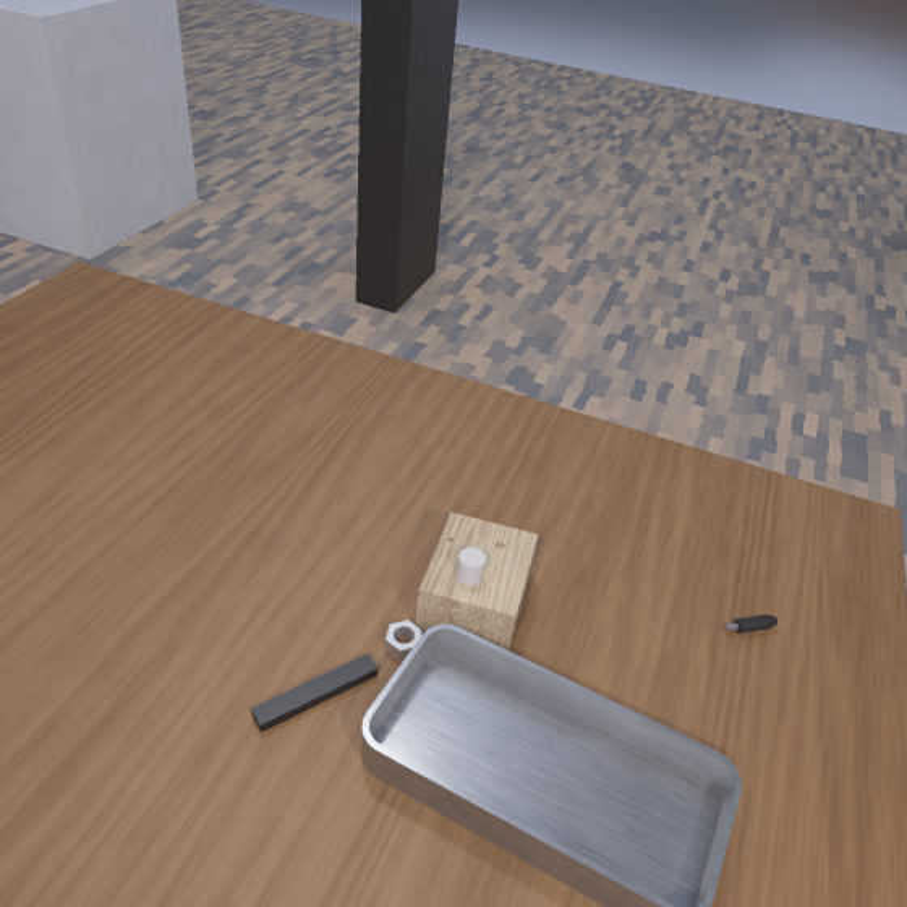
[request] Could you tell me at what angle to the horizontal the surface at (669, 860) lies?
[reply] 0°
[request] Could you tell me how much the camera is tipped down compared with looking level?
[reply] 39°
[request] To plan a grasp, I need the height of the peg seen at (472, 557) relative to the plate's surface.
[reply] 2 centimetres
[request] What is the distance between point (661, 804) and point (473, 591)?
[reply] 20 centimetres
